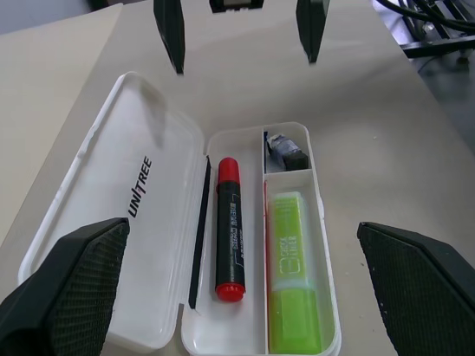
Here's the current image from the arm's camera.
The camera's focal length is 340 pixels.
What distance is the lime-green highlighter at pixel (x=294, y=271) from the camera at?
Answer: Maybe 21.6cm.
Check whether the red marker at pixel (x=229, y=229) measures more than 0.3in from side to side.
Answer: Yes.
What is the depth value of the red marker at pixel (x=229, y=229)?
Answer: Depth: 24.2cm.
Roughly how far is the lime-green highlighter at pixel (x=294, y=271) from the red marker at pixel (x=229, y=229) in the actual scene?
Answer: My estimate is 5.4cm.
